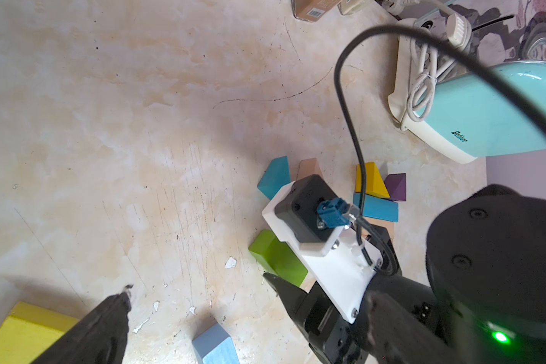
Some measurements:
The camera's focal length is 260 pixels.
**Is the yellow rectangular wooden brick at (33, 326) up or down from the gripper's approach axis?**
Down.

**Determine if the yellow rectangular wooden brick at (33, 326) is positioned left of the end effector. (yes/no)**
Yes.

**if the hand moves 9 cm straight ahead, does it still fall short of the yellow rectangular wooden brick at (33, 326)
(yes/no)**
No.

